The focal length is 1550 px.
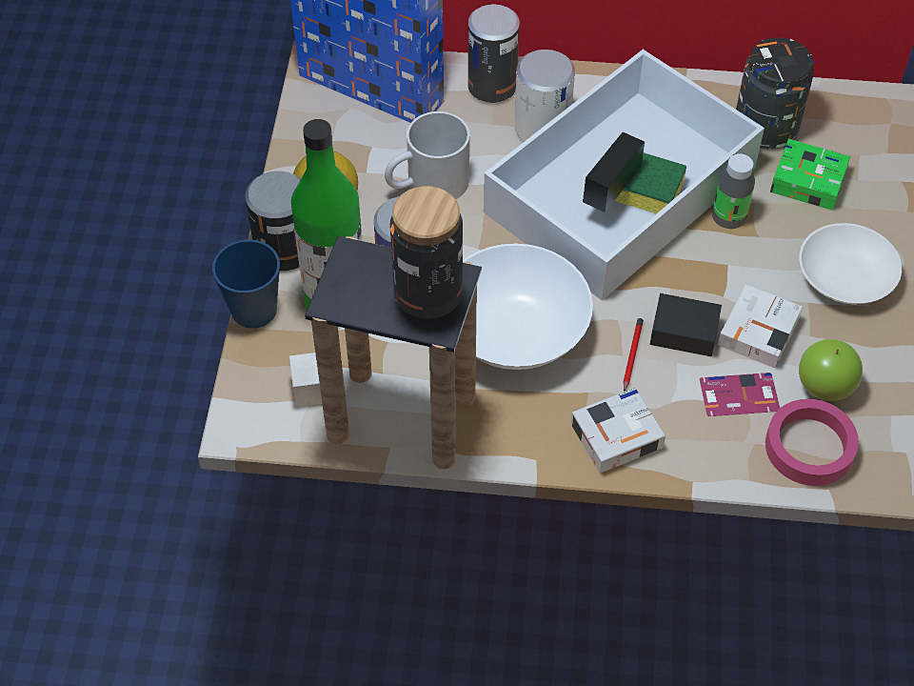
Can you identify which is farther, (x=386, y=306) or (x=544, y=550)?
(x=544, y=550)

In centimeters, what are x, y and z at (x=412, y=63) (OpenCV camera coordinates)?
(-5.6, -35.3, 195.6)

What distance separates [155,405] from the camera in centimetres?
259.5

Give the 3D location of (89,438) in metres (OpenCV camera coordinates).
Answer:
(-0.609, 0.158, 2.558)

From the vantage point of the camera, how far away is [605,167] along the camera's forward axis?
6.201 feet

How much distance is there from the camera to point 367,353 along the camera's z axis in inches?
69.76

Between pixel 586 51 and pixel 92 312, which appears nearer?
pixel 586 51

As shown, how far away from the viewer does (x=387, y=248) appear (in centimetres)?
162.2

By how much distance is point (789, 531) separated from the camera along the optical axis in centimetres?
245.6

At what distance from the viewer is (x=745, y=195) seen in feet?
6.220

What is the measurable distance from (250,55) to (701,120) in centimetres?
131.4

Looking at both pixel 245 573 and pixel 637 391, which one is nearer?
pixel 637 391

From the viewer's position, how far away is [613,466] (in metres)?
1.741

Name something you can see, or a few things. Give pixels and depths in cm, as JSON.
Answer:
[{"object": "can", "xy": [542, 90], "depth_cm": 193.6}, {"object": "pen", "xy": [632, 353], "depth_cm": 182.6}]

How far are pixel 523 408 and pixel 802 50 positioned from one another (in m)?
0.592

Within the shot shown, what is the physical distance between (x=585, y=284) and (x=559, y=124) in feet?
0.811

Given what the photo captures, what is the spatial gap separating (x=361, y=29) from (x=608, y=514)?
0.922 meters

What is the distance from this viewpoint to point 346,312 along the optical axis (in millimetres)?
1574
